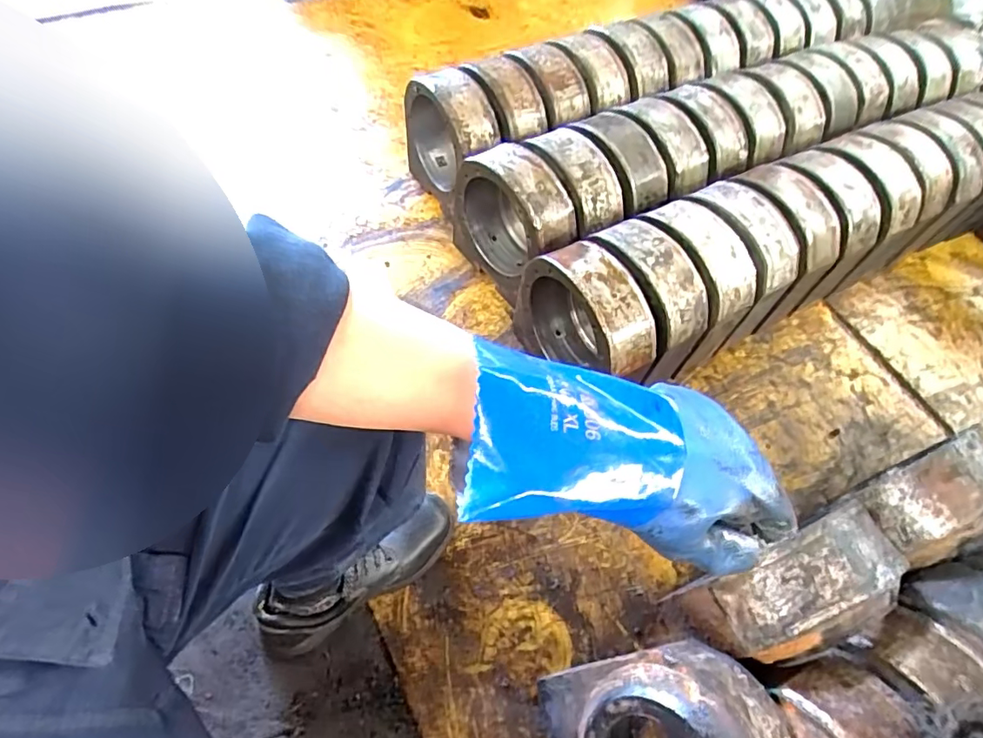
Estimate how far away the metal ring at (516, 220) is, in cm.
92.1
